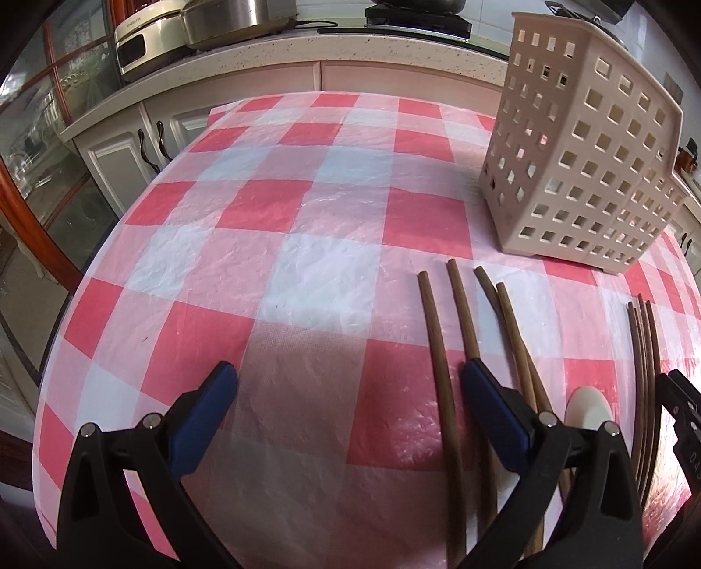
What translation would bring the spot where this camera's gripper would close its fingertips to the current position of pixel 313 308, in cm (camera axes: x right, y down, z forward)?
(-1.8, -2.5, 0.2)

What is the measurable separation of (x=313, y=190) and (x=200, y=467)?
184 mm

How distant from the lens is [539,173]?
101 millimetres

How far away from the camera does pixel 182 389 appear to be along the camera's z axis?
108mm

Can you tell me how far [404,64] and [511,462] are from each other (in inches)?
16.10

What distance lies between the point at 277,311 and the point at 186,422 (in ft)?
0.240

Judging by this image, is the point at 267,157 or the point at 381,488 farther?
the point at 267,157

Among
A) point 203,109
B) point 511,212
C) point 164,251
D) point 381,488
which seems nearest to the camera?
point 381,488

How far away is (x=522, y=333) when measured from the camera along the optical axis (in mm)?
123

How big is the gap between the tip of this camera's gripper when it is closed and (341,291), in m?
0.034

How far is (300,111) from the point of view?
27.9cm

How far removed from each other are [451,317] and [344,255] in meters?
0.067

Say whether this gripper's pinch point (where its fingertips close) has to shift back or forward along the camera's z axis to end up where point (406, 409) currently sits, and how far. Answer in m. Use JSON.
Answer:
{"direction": "back", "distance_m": 0.024}

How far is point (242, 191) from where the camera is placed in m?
0.187

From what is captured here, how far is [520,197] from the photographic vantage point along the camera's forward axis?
124 millimetres

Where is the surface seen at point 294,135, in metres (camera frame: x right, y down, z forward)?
(-0.055, -0.153, 0.238)

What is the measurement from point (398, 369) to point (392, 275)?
0.051 metres

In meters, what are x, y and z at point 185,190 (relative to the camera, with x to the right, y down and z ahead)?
(-0.144, -0.086, 0.195)

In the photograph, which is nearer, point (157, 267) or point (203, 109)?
point (157, 267)

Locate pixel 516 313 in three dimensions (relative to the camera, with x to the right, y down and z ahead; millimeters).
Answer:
(93, 14, 130)

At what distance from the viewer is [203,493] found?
8.1 centimetres

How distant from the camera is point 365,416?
10.5 centimetres

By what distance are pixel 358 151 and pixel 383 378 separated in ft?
0.622

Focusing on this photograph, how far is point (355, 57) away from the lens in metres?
0.262

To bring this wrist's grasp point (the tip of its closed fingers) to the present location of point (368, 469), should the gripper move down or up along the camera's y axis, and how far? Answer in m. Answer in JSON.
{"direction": "down", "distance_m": 0.039}

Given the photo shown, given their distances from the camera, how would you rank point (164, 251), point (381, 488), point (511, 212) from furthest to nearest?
point (164, 251)
point (511, 212)
point (381, 488)

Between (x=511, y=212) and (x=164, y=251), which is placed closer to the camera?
(x=511, y=212)
